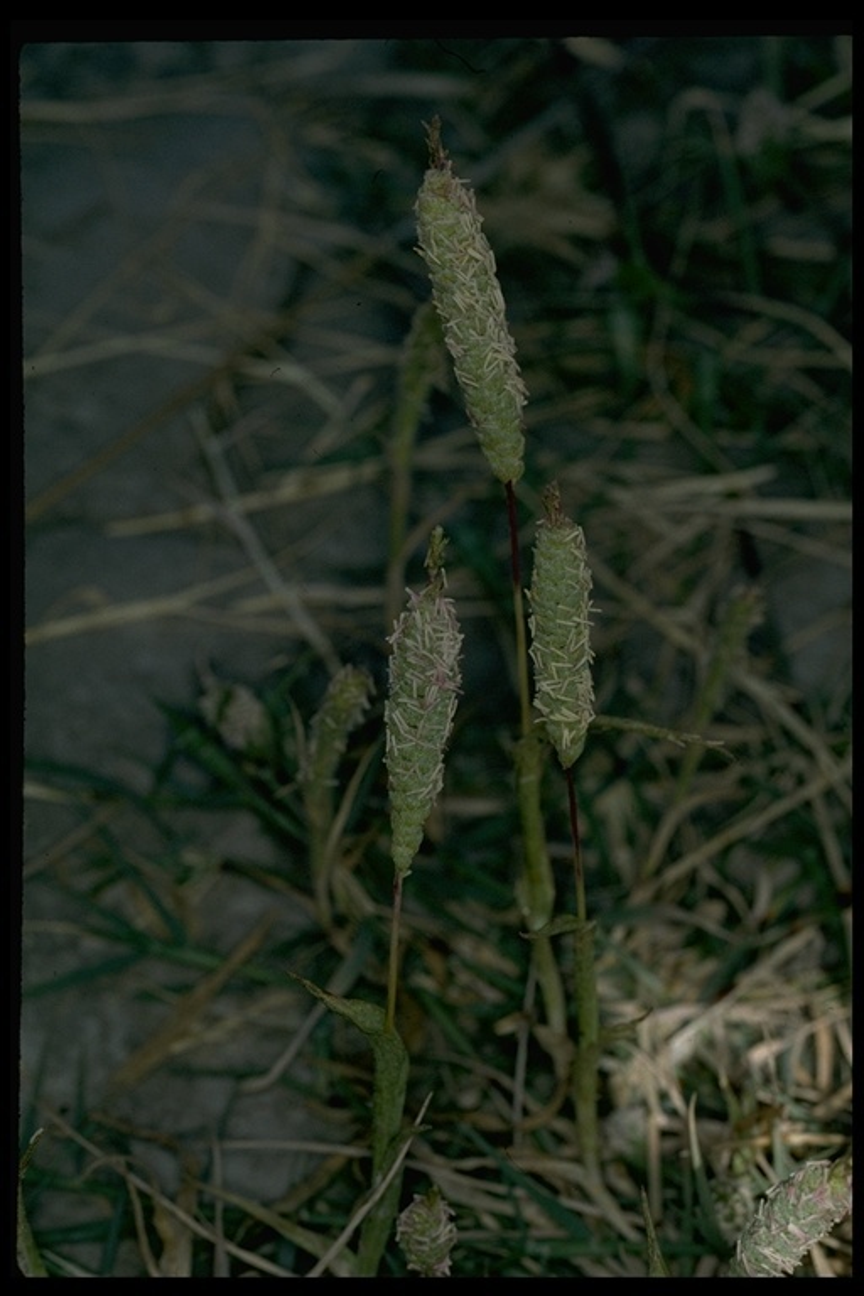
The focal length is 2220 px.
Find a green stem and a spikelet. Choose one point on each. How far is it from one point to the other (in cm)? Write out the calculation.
Green stem: pixel (586, 1009), depth ≈ 27.6 cm
Spikelet: pixel (471, 311), depth ≈ 24.1 cm
Difference in the image plane ≈ 8.3 cm
Depth difference = 27.6 - 24.1 = 3.5 cm
Distance = sqrt(difference in the image plane^2 + depth difference^2) = sqrt(8.3^2 + 3.5^2) = 9.0 cm
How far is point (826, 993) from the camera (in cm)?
31.2
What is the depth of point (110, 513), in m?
0.389
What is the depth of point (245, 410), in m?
0.411
